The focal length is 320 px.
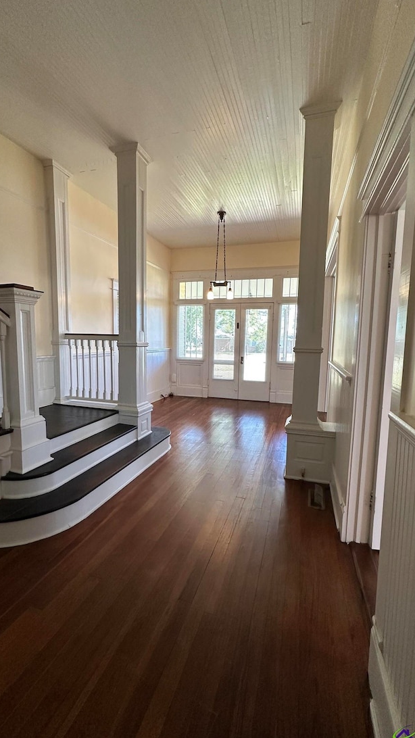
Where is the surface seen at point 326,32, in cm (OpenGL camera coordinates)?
(79, 223, -212)

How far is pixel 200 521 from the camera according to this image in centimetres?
238

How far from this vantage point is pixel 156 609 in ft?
5.26

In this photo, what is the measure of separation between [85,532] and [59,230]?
11.6 ft

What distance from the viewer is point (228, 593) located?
171 centimetres

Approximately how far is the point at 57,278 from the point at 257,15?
123 inches

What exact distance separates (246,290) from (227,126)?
379 cm

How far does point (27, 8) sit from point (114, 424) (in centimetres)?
331

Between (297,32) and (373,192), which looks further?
(297,32)

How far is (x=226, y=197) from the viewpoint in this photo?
15.3 ft

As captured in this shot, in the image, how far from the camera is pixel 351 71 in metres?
2.42

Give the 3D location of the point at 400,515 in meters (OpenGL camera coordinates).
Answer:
(0.68, -0.51, -1.10)

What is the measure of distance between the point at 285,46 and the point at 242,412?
15.6 feet

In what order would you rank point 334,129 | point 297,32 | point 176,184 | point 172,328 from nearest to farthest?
1. point 297,32
2. point 334,129
3. point 176,184
4. point 172,328

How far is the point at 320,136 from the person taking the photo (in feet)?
9.29

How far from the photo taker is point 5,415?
225cm

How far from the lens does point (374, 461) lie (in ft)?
6.80

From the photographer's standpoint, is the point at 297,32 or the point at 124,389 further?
the point at 124,389

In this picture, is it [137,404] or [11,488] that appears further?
[137,404]

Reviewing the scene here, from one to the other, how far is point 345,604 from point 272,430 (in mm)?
3168

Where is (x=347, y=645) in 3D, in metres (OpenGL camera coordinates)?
(0.64, -1.26, -1.43)

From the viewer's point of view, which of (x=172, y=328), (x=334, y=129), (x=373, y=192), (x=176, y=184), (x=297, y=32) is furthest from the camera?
(x=172, y=328)

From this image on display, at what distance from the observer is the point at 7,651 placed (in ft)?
4.51
